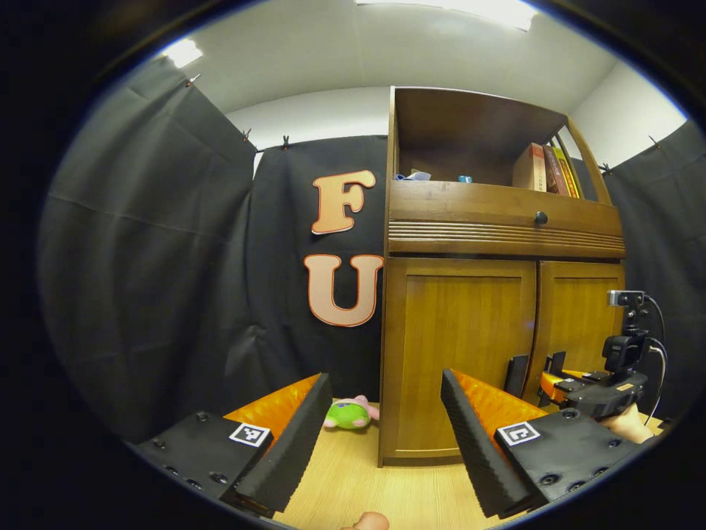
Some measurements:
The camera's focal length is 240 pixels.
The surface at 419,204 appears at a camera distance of 39.1 cm.
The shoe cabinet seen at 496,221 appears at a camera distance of 35.6 cm.
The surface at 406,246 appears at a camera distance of 38.2 cm.
